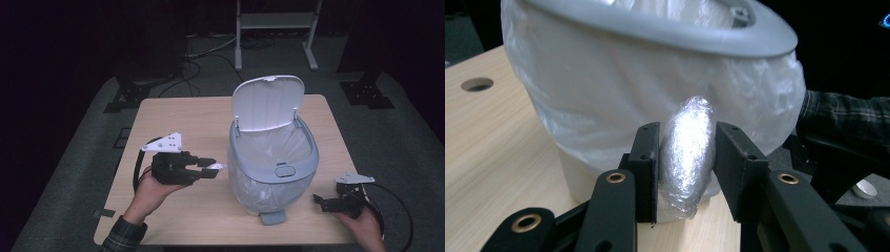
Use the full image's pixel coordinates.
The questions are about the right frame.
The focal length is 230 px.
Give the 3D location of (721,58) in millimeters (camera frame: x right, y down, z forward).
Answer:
(31, -39, 129)

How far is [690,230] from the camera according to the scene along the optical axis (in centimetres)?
29.8

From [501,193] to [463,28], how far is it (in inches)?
93.58

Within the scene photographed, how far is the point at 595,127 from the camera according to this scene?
0.170 meters

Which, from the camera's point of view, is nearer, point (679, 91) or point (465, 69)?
point (679, 91)

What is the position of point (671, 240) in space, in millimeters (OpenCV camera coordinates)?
(4, 143, 283)

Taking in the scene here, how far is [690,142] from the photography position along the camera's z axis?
0.095 metres

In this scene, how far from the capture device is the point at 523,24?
0.142 m

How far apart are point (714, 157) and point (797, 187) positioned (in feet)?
0.126

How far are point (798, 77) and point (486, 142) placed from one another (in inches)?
16.16

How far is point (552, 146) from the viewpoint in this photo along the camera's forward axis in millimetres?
357

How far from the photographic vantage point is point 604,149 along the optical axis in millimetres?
180

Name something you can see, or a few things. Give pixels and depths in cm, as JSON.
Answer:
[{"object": "wad", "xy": [687, 152], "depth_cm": 9.2}, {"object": "lined bin", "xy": [655, 68], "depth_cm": 13.6}]

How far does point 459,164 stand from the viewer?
0.306 m

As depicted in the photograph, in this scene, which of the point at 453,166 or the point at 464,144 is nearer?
the point at 453,166

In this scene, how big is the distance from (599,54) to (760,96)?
102mm

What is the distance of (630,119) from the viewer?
0.535 feet
